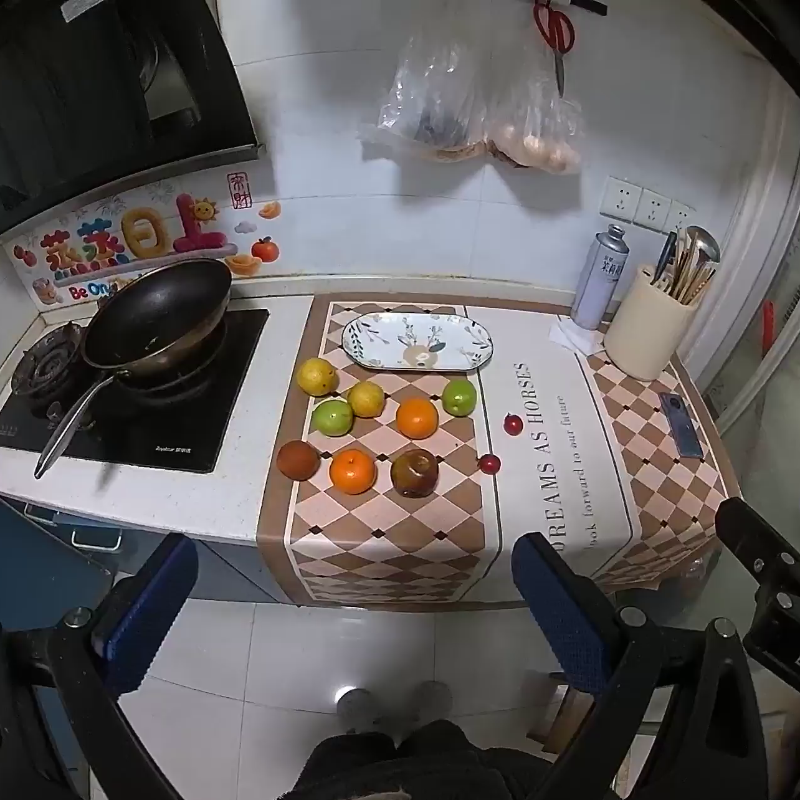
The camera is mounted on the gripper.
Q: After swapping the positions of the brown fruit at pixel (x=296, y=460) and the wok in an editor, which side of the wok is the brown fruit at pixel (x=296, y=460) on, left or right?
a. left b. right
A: a
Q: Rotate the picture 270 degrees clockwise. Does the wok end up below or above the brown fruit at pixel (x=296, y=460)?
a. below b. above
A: a
